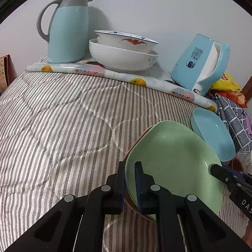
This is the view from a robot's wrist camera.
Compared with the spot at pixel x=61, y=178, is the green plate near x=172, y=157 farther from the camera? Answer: yes
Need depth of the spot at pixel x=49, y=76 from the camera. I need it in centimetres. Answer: 24.5 cm
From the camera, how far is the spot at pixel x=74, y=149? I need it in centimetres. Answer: 15.8 cm
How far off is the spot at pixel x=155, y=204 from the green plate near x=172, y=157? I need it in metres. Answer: 0.118 m
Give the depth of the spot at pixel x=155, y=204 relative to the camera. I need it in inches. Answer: 2.4 in
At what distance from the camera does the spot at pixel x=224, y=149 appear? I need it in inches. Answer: 8.8 in
